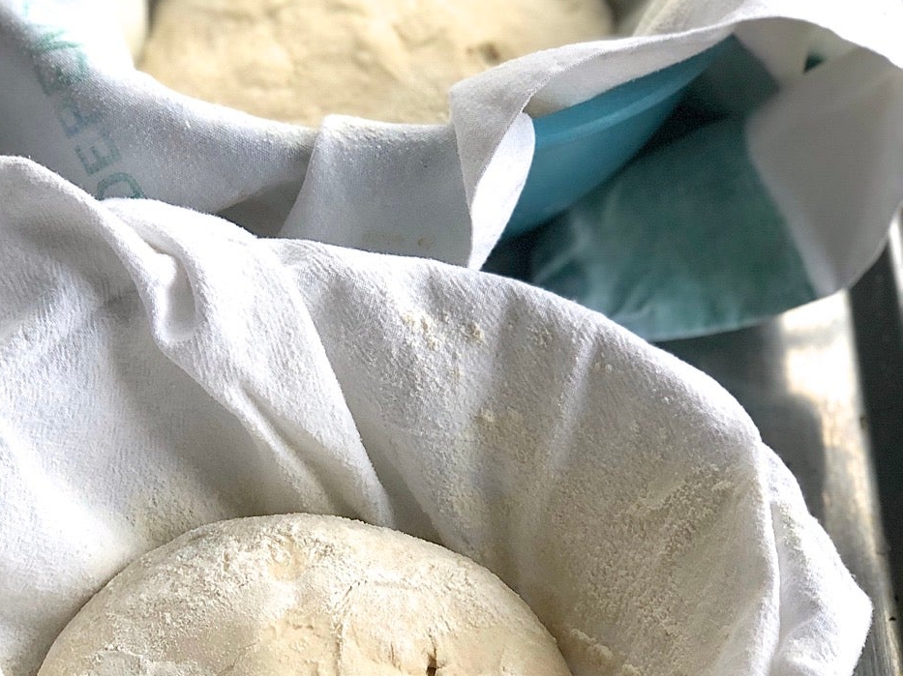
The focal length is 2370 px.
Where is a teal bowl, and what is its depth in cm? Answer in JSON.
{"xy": [598, 140], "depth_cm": 88.6}
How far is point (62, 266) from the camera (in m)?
0.782
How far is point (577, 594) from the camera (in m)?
0.788
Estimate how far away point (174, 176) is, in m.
0.841
